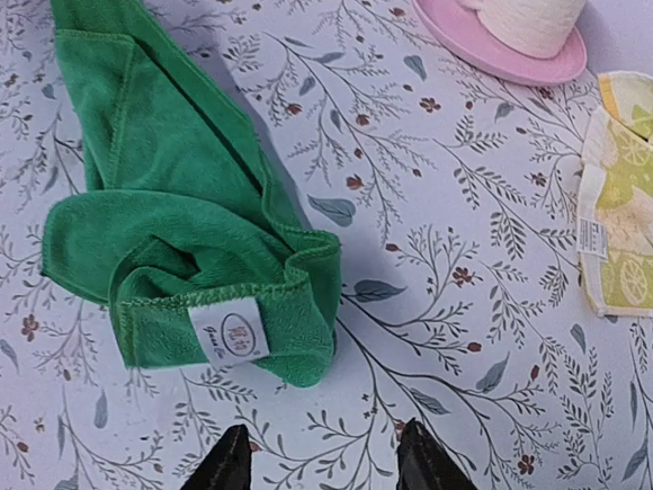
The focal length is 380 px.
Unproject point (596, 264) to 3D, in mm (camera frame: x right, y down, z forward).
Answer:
(209, 15, 247)

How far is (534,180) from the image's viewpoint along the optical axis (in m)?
0.27

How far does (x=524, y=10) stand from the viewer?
0.28 metres

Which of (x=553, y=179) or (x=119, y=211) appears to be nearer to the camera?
(x=119, y=211)

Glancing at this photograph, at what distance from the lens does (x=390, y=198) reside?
0.26 metres

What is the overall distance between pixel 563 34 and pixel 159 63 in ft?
1.20

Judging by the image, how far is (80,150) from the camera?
261 millimetres

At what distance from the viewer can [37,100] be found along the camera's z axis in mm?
278

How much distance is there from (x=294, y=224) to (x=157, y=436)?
15.8 centimetres

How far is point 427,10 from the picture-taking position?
32.5cm

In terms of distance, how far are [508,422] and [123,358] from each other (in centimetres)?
24.0

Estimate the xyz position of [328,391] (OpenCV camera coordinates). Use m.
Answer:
(0.001, 0.086, 0.215)

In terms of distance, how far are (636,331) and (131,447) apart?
37.8 cm

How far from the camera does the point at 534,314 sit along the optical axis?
0.24 meters

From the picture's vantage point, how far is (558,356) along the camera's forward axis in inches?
8.94

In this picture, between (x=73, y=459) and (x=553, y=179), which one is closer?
(x=73, y=459)

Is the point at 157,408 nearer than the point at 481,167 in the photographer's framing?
Yes

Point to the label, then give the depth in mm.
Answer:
(227, 335), 183 mm
